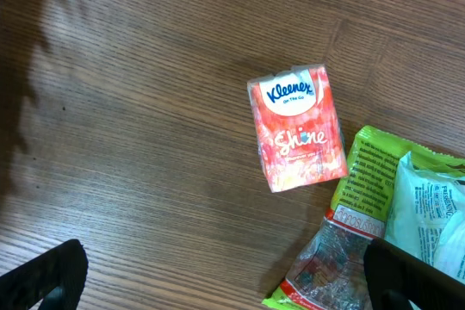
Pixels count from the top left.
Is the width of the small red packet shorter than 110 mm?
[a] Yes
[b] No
a
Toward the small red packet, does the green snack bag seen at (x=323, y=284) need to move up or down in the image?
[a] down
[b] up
b
